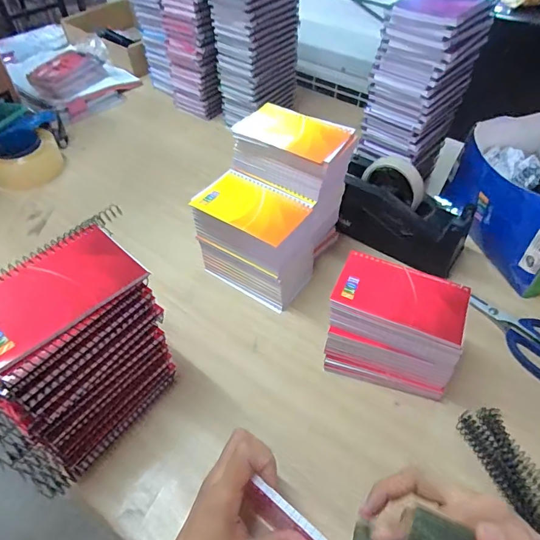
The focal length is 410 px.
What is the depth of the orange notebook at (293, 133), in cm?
52.0
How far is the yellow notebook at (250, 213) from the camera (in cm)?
50.0
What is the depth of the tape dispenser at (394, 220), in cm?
57.0
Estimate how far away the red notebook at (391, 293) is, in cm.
42.1
